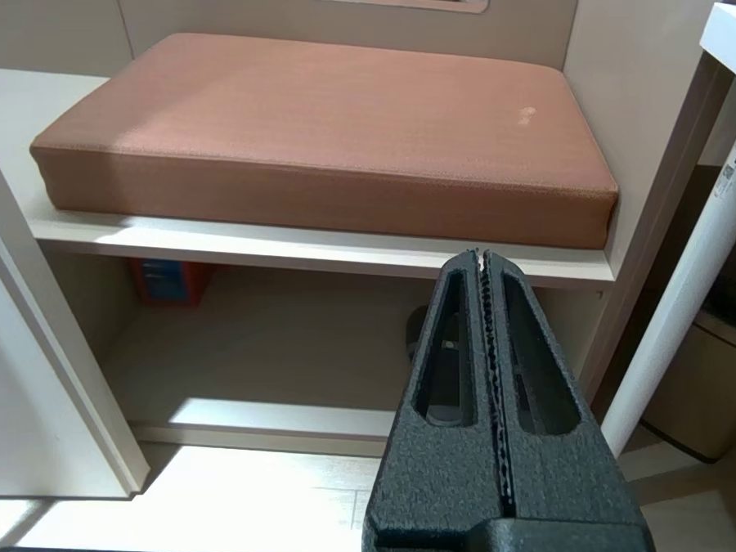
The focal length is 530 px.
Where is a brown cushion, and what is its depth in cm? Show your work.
Pixel: (328, 123)
Edge pixels: (60, 116), (602, 157)
Size in the image = √((602 - 60)² + (157 - 116)²) = 544 px
Actual size ≈ 65.8 cm
Distance from the camera = focal length × actual size / size in the image = 530 × 65.8 / 544 = 64.1 cm
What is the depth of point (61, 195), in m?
0.63
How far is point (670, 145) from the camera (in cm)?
50.8
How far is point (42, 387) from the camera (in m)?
0.63
